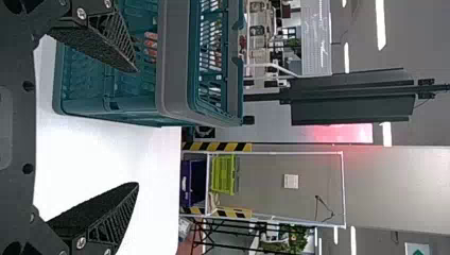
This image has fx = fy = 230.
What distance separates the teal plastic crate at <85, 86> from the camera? approx. 359 millimeters
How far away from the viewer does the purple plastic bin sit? approx. 1992 millimeters
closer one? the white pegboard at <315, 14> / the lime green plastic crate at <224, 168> the white pegboard
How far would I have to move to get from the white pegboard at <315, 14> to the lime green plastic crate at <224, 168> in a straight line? approx. 1391 millimeters
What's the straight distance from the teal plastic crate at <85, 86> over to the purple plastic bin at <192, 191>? approx. 1751 millimeters
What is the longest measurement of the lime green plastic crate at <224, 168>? approx. 325 millimeters
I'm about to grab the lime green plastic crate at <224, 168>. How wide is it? approx. 216 millimeters
